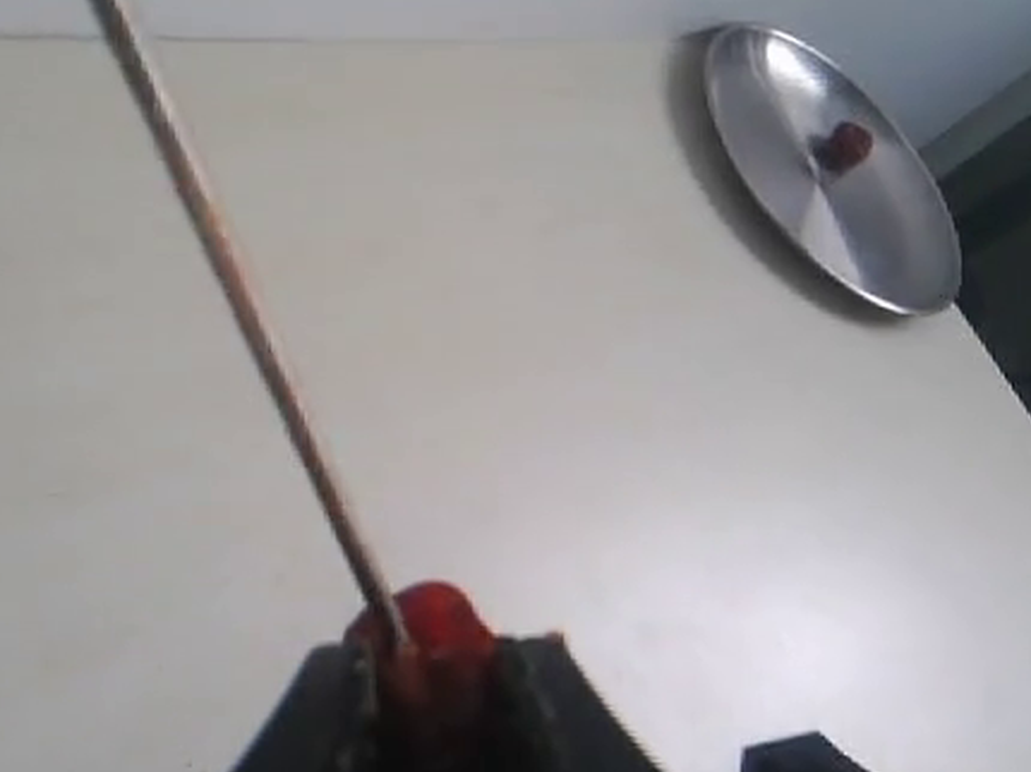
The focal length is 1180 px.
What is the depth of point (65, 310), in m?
0.350
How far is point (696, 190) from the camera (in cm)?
59.1
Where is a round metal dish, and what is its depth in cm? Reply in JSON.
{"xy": [876, 228], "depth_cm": 67.9}
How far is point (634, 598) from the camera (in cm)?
42.7
